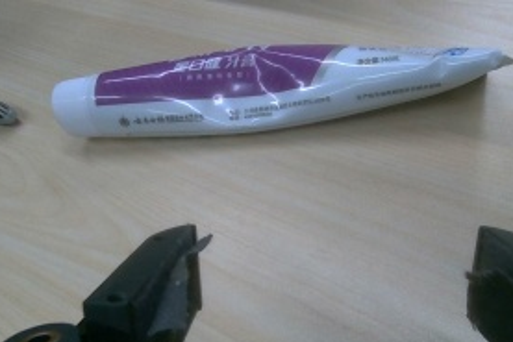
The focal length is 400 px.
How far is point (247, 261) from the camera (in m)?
0.157
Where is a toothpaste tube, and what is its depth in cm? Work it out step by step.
Location: (256, 87)
Edges: (55, 111), (511, 60)
Size in the image = √((511 - 55)² + (111 - 60)²) = 459 px
Actual size ≈ 19.7 cm
Distance from the camera = focal length · actual size / size in the image = 400 · 19.7 / 459 = 17.2 cm
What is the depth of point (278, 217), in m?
0.165
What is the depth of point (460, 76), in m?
0.155
